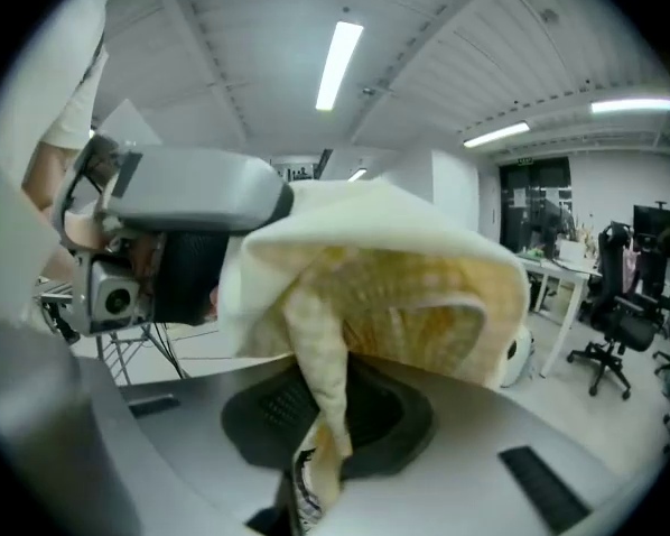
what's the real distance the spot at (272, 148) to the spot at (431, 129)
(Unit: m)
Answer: 3.08m
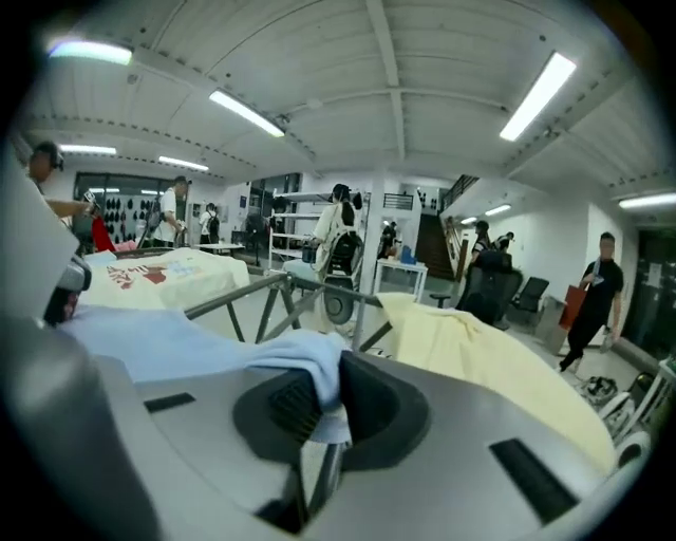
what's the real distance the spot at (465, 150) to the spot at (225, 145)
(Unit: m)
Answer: 4.64m
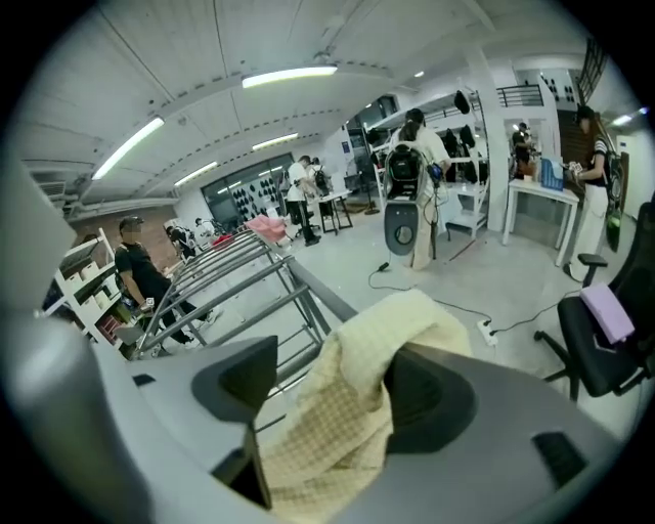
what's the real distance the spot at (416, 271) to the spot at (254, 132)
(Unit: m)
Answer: 4.48m
